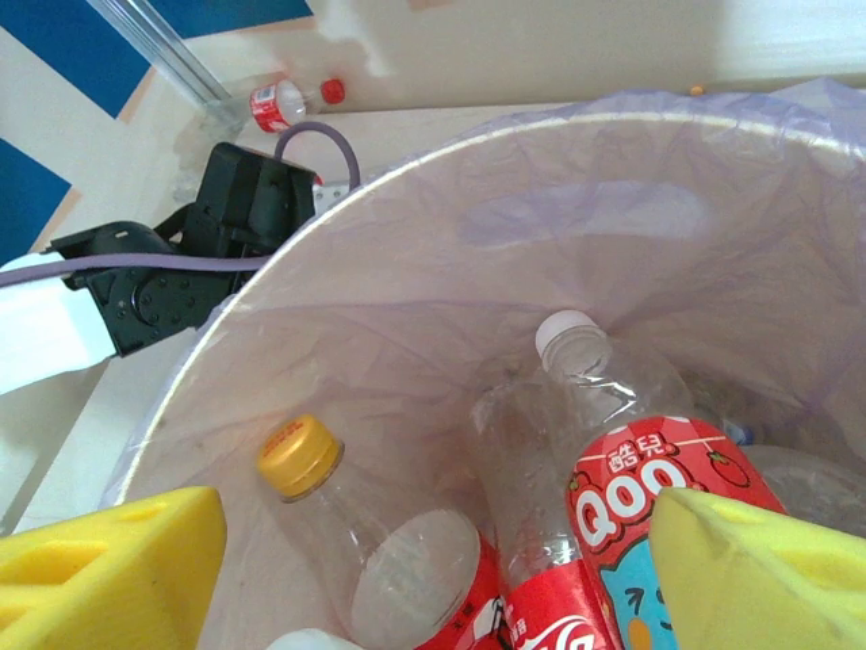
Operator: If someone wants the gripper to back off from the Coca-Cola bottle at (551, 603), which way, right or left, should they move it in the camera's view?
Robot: left
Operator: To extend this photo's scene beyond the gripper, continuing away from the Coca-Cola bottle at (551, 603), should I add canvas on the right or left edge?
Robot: left
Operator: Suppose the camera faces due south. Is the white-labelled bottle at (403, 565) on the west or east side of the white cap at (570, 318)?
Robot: east
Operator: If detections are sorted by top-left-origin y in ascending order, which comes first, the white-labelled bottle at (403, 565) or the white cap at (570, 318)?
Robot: the white cap
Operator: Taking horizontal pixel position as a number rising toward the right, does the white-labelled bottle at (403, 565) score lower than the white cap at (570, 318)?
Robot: yes
